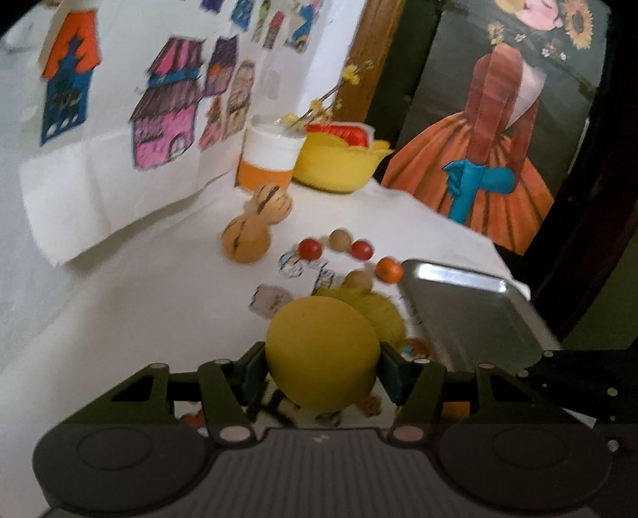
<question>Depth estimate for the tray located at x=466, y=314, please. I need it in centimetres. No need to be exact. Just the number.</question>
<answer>30</answer>
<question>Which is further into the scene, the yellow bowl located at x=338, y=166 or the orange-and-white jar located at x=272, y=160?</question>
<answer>yellow bowl</answer>
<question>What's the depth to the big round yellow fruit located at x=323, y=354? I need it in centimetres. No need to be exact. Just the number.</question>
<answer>12</answer>
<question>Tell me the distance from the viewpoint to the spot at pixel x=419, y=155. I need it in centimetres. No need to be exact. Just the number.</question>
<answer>79</answer>
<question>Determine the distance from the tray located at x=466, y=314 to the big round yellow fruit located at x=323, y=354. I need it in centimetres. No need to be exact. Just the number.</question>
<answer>24</answer>
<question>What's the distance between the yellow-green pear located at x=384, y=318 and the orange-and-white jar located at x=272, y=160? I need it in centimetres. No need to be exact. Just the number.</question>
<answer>28</answer>
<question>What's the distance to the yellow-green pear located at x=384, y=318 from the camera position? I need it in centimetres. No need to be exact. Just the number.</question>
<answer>18</answer>
